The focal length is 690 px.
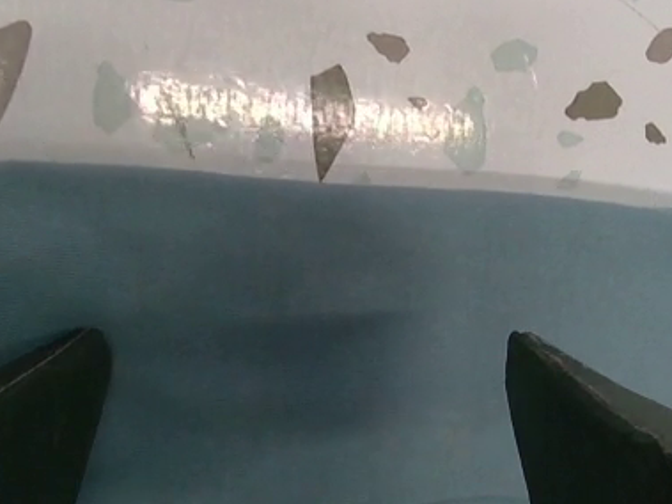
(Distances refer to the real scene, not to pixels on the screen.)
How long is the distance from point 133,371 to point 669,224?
0.156 metres

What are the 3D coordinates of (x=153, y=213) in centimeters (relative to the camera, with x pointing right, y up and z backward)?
(-4.0, 0.8, -15.1)

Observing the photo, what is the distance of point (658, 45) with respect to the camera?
19.5 centimetres

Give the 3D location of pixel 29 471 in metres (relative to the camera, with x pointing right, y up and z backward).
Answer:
(-0.050, -0.035, -0.112)

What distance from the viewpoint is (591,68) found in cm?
18.8

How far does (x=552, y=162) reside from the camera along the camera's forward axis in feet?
0.617

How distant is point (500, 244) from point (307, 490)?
80 millimetres

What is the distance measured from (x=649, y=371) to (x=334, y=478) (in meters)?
0.102

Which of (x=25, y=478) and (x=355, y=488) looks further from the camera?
(x=355, y=488)

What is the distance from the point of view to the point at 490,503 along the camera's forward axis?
0.634 ft

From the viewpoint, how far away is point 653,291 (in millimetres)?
204

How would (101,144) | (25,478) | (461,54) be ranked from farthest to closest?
(461,54)
(101,144)
(25,478)

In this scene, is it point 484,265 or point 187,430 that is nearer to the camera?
point 187,430

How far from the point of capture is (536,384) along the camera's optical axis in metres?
0.127

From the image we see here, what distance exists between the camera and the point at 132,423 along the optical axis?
0.156 metres

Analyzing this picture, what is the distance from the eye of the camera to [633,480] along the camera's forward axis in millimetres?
86

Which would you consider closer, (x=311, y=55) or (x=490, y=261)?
(x=311, y=55)

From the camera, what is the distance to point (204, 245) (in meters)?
0.155

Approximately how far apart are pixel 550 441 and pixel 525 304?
0.074 metres

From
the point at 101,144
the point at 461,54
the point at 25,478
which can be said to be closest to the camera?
the point at 25,478

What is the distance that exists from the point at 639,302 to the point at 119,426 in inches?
5.81

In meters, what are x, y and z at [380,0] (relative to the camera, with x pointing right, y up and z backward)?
(0.011, 0.060, -0.164)

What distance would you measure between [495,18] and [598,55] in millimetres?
34
